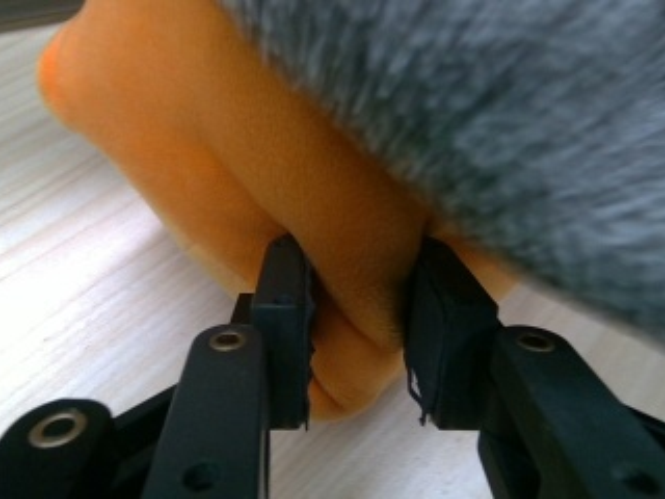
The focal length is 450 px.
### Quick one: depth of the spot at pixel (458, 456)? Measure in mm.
~134mm

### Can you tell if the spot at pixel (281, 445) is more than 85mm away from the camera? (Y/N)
Y

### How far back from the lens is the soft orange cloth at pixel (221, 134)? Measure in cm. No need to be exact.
~10cm

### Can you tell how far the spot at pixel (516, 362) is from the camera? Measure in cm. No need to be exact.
~7cm

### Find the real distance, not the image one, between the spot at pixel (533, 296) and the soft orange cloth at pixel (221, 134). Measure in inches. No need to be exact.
~5in

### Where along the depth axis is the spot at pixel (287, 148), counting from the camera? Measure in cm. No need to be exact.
~9cm

